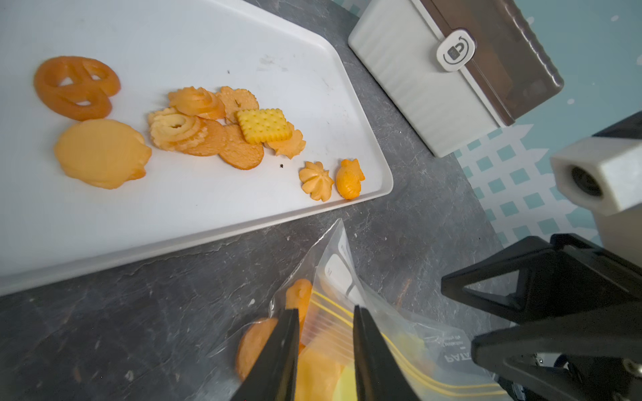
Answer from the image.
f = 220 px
(1) how much the gripper must go left-right, up-down and front-back for touching the white tray @ (74,229)? Roughly is fine.
Solution: Left 0.14 meters, up 0.02 meters, forward 0.04 meters.
